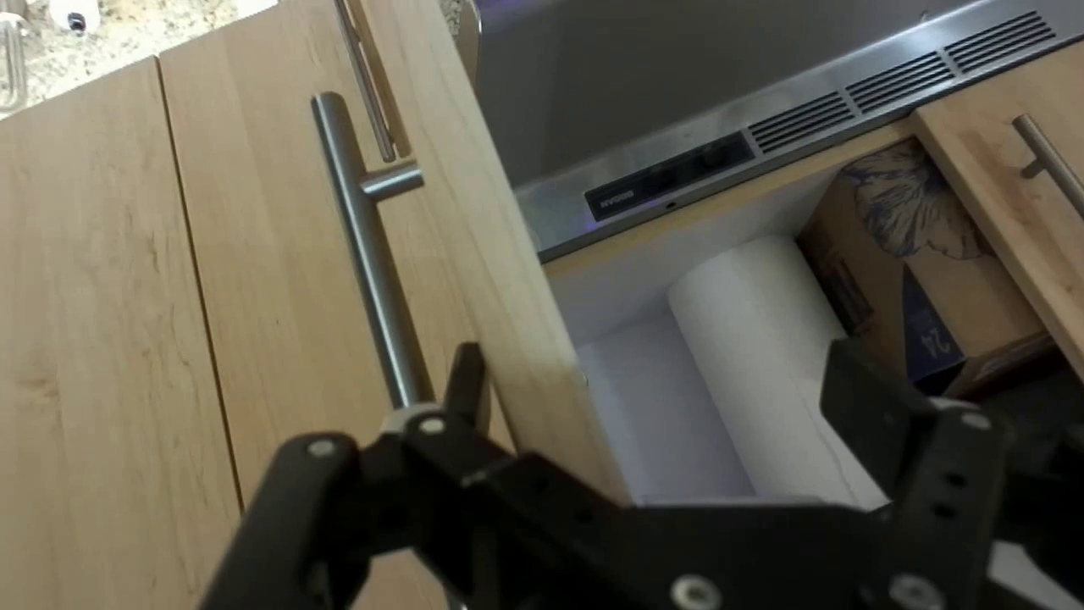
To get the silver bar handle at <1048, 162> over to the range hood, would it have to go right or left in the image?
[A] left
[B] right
A
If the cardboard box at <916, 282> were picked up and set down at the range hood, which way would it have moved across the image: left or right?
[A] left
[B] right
A
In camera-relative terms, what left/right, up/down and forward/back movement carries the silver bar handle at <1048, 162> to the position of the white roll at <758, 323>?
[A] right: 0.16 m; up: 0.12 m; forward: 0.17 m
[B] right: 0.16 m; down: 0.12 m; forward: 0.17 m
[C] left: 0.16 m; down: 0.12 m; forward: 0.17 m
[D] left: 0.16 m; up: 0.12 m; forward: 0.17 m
C
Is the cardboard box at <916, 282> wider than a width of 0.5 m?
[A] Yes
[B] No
B
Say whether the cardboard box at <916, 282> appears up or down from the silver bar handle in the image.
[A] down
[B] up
A
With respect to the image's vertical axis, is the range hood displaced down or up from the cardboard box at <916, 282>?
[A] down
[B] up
B
